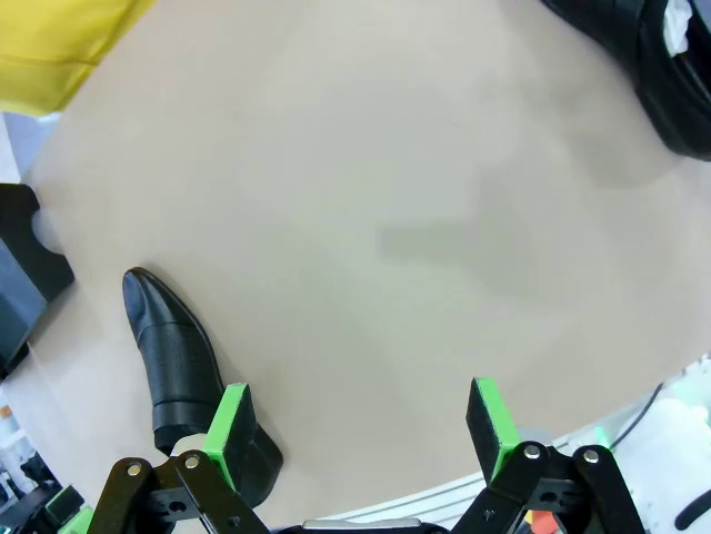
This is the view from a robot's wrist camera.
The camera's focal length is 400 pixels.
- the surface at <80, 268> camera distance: 43 cm
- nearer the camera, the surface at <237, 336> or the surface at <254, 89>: the surface at <254, 89>
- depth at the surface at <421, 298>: 34 cm
